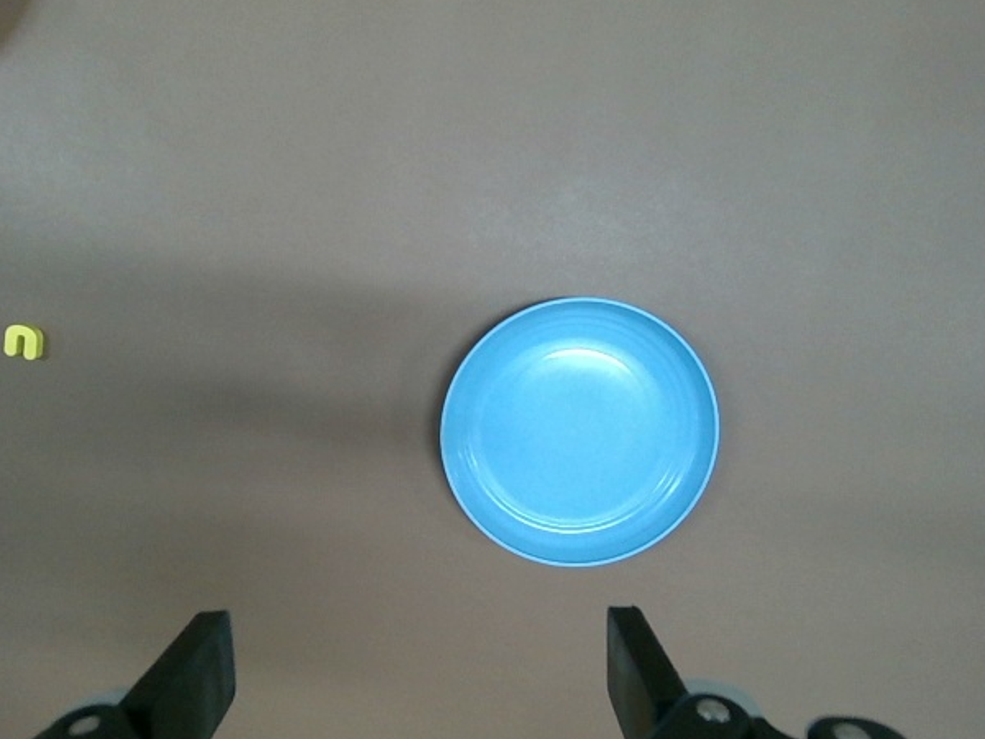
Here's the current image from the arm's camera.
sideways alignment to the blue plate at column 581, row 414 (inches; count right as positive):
4.0
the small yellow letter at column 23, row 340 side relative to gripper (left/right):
left
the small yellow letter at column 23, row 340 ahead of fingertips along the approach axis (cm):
31.3
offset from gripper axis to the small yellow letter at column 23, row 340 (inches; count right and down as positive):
-12.3, -2.3
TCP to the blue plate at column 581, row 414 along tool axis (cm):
30.5
